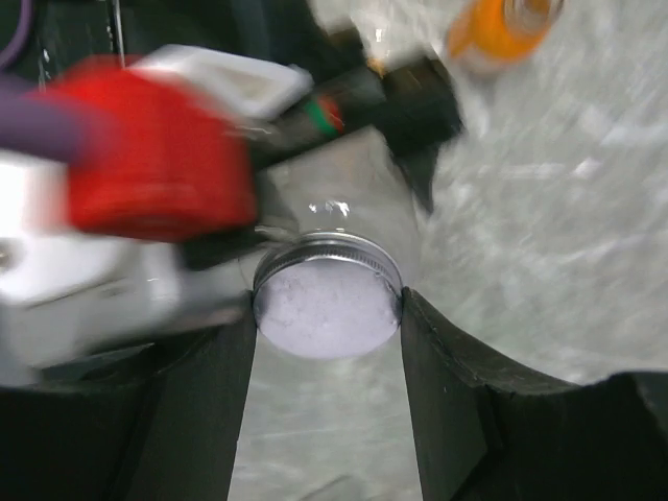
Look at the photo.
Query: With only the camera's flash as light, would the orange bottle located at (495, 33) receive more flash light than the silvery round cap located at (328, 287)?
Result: No
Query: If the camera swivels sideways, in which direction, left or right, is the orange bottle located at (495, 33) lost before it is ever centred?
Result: Left
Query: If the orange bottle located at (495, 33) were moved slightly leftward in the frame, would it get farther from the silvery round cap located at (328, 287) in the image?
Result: No
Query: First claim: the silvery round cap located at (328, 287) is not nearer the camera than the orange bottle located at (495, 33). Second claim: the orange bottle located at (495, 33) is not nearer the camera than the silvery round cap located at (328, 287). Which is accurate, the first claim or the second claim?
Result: The second claim
